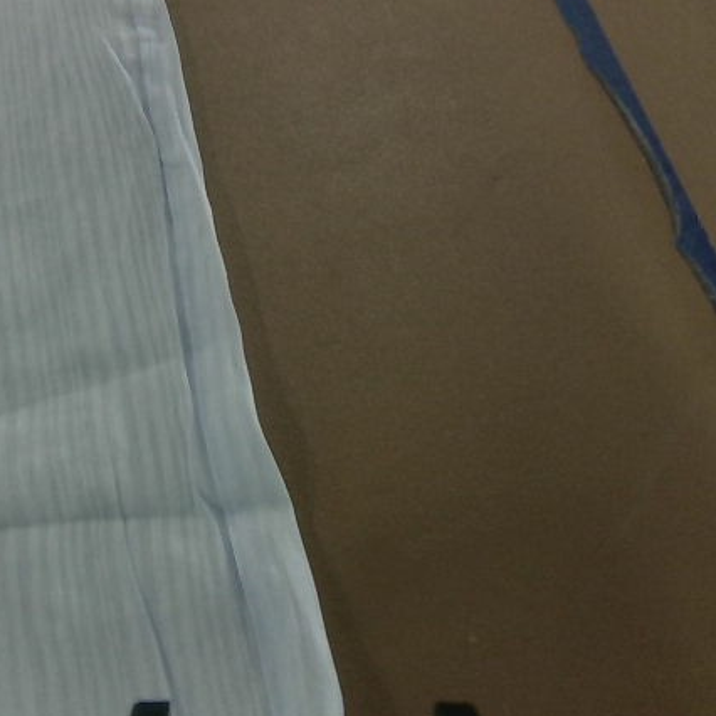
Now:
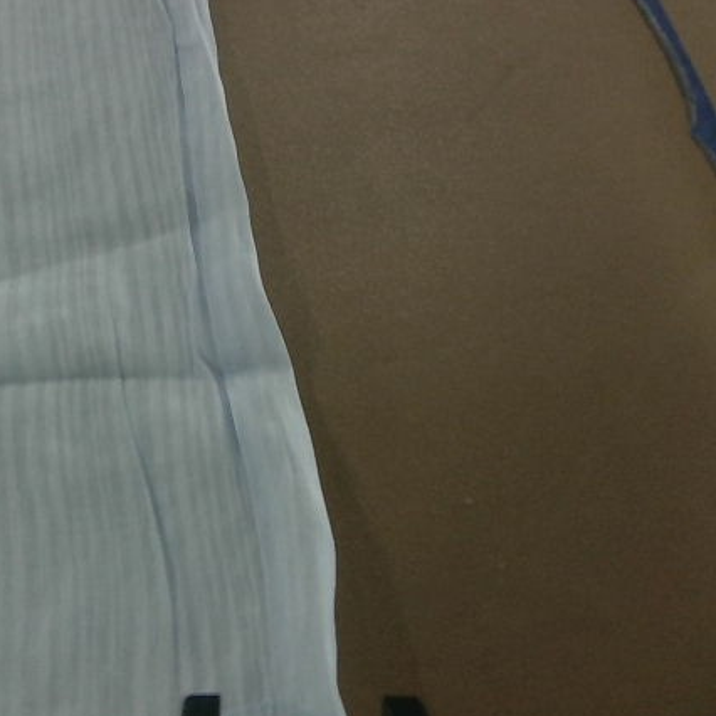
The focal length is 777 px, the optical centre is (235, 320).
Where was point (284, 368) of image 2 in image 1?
[284, 508]
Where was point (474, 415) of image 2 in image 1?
[474, 549]
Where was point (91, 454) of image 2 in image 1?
[97, 600]
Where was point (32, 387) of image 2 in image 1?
[35, 530]
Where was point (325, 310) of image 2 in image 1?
[322, 440]
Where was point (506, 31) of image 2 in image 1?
[489, 138]
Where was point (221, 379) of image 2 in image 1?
[221, 519]
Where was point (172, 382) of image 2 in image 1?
[174, 522]
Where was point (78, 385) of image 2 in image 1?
[80, 527]
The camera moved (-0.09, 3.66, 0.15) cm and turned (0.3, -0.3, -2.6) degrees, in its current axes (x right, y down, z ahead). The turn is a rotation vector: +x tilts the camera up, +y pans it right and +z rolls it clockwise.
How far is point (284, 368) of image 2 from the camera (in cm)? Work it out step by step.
Same point in image 1: (284, 508)
Lens distortion: small
Corrected for the turn = (284, 508) rotated by (-0.3, 0.3, 2.6) degrees = (279, 514)
Parallax in y = 514 - 368 = 146 px
Pixels from centre = 514 - 320 = 194 px
Depth = (focal length * move down - pixels from centre * move ahead) / parallax = (777 * 3.66 - 194 * 0.15) / 146 = (2843.82 - 29.1) / 146 = 2814.72 / 146 = 19.3 cm
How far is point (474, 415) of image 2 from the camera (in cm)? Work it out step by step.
Same point in image 1: (474, 549)
Lens distortion: small
Corrected for the turn = (474, 549) rotated by (-0.3, 0.3, 2.6) degrees = (468, 565)
Parallax in y = 565 - 415 = 150 px
Pixels from centre = 565 - 320 = 245 px
Depth = (focal length * move down - pixels from centre * move ahead) / parallax = (777 * 3.66 - 245 * 0.15) / 150 = (2843.82 - 36.75) / 150 = 2807.07 / 150 = 18.7 cm
